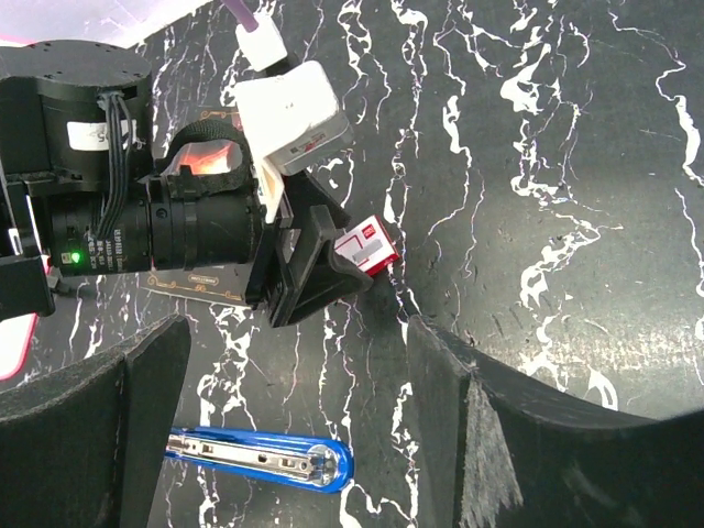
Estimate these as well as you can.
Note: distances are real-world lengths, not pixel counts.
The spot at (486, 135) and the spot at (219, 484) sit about 350 millimeters from each other.
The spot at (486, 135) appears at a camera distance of 367 millimeters.
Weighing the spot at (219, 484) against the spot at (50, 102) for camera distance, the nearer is the spot at (50, 102).
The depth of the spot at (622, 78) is 332 millimeters.
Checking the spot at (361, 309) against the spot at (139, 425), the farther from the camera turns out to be the spot at (361, 309).
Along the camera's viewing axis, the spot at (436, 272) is 353 millimeters out.
